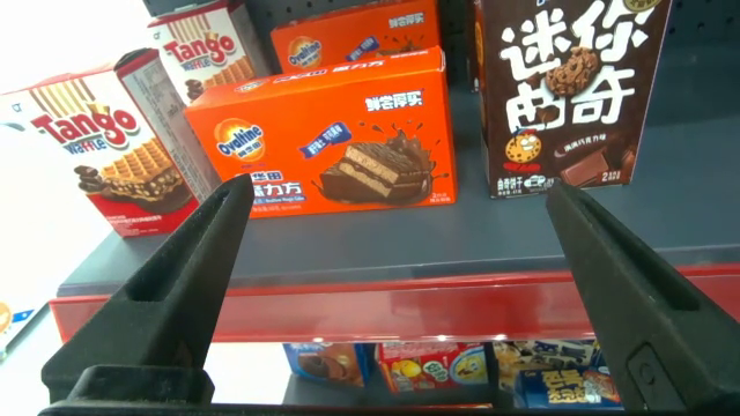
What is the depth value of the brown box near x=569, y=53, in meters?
0.203 meters
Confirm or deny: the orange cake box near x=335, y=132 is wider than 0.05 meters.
yes
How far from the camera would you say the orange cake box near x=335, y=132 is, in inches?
10.0 inches
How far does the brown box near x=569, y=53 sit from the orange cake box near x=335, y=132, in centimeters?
14.3 centimeters
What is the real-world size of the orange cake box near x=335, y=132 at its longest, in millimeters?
175 millimeters
